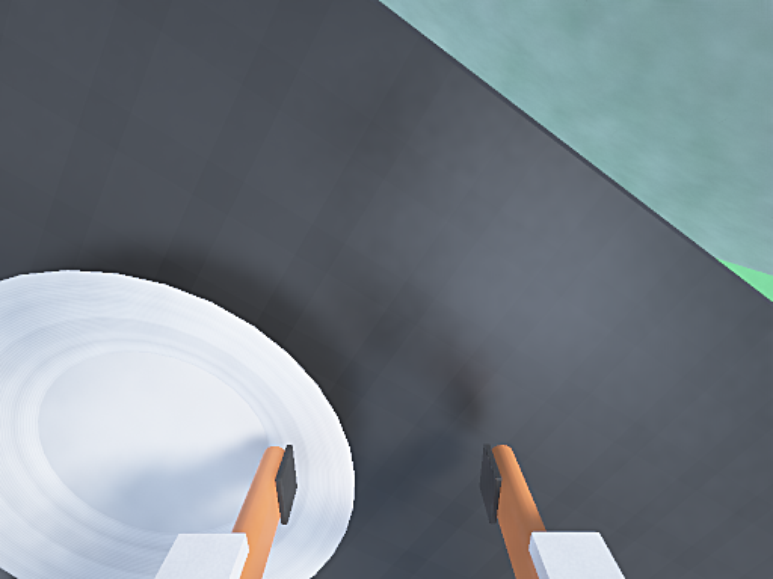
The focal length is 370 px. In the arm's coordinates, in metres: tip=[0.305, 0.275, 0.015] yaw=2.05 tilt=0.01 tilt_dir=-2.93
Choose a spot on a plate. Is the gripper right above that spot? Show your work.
Plate: at (150, 430)
Going straight down, the gripper lands at: (388, 435)
Offset right in the image ≈ -0.102 m
Offset up in the image ≈ 0.007 m
Image right, in the arm's axes = (cos(yaw), sin(yaw)) = (cos(2.05), sin(2.05)) = (-0.461, 0.887)
Image up, in the arm's axes = (-sin(yaw), cos(yaw)) = (-0.887, -0.461)
Move = offset right × image right + offset up × image up = -0.102 × (-0.461, 0.887) + 0.007 × (-0.887, -0.461) = (0.041, -0.094) m
New position = tip + move = (0.305, 0.275) + (0.041, -0.094) = (0.346, 0.181) m
Length of the move = √(0.041² + (-0.094)²) = 0.103 m
Lined up (within 0.02 m)? 0.103 ≥ 0.02, so no
